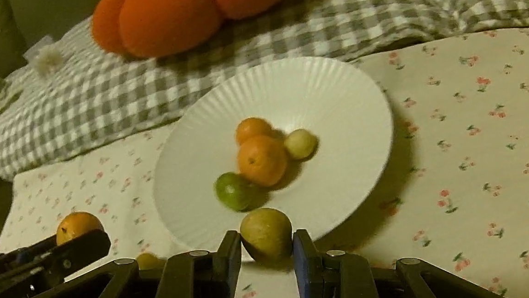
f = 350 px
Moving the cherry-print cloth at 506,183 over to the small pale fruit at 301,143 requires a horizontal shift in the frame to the left.
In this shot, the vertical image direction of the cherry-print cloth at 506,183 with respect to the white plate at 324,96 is down.
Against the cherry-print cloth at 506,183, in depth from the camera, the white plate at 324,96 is farther.
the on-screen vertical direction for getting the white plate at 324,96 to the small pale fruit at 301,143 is down
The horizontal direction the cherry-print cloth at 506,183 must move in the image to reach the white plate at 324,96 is left.
